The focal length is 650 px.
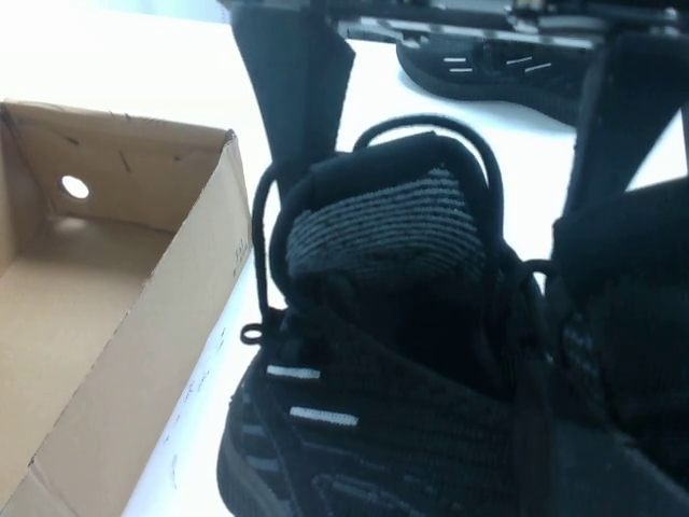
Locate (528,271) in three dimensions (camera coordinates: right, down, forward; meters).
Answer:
(0.043, 0.000, 0.152)

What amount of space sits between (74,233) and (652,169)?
546 mm

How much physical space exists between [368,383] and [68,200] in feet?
1.707

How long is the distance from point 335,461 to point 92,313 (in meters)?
0.452

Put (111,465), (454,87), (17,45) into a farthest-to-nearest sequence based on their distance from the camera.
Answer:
(17,45)
(454,87)
(111,465)

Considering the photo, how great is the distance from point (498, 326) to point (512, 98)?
0.607 metres

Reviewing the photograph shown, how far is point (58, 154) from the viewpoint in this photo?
0.542m

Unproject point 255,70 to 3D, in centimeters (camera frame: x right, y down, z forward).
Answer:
(-2.3, -5.4, 17.5)

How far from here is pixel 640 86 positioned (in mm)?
156

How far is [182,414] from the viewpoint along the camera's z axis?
484 millimetres

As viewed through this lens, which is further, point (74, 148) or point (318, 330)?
point (74, 148)

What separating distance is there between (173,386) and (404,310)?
0.354 m

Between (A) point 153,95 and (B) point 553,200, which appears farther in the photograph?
(A) point 153,95

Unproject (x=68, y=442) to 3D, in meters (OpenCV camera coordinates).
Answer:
(-0.144, 0.089, 0.348)

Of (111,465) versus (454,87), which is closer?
(111,465)

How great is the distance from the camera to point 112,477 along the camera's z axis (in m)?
0.411

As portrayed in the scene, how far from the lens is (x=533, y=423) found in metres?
0.090

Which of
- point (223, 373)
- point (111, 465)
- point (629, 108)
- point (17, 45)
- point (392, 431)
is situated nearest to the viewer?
point (392, 431)

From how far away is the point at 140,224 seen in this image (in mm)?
592

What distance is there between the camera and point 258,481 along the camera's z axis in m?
0.142

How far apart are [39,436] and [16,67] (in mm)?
537

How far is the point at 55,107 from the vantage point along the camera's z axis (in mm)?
506

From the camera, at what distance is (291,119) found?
0.188m
